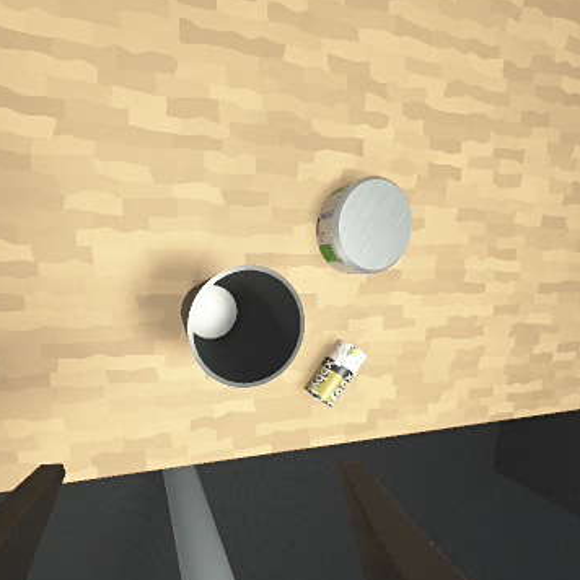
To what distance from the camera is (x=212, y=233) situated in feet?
0.996

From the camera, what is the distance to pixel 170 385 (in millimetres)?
288

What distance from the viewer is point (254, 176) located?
1.051ft

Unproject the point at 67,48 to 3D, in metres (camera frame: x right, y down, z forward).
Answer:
(-0.166, -0.171, 0.252)

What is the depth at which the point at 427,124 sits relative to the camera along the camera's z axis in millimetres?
402

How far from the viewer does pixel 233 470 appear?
3.631 ft

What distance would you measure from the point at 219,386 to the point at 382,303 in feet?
0.640

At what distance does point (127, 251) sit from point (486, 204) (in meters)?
0.389

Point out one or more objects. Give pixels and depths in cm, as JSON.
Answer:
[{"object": "can", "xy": [364, 225], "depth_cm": 33.1}, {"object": "battery", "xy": [334, 372], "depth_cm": 33.1}, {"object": "cup", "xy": [243, 325], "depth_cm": 29.4}]

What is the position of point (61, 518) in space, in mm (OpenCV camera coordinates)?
(-719, 718, 848)

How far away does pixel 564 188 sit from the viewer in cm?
49.9

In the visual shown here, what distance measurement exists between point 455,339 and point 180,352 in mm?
324

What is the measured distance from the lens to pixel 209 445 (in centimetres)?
30.6

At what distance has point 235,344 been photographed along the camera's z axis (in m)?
0.278
